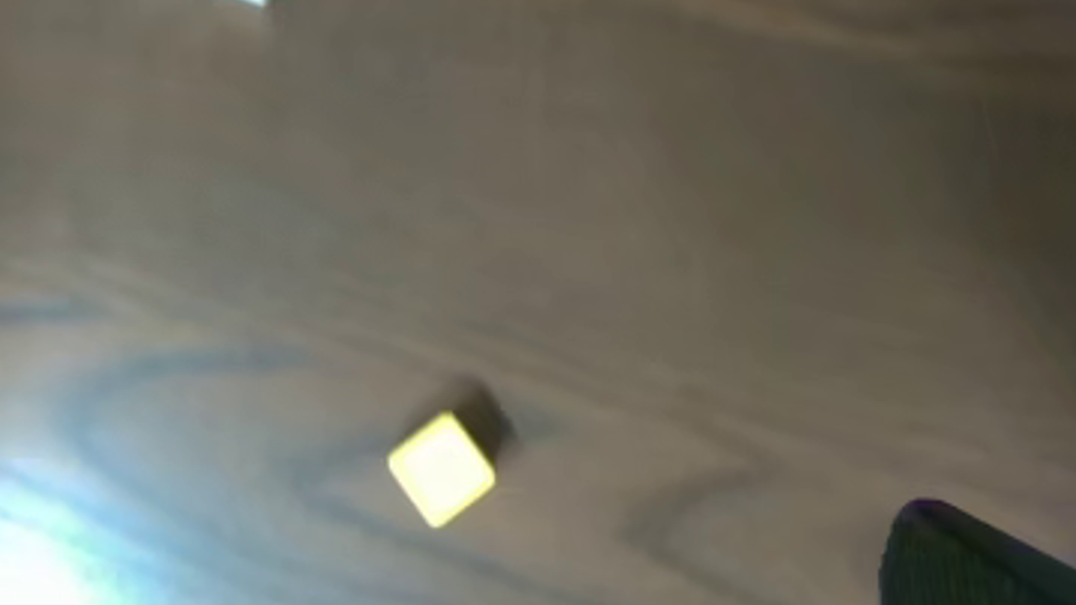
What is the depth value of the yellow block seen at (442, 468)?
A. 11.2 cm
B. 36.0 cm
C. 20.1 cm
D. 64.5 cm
B

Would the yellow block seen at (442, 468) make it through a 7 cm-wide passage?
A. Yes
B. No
A

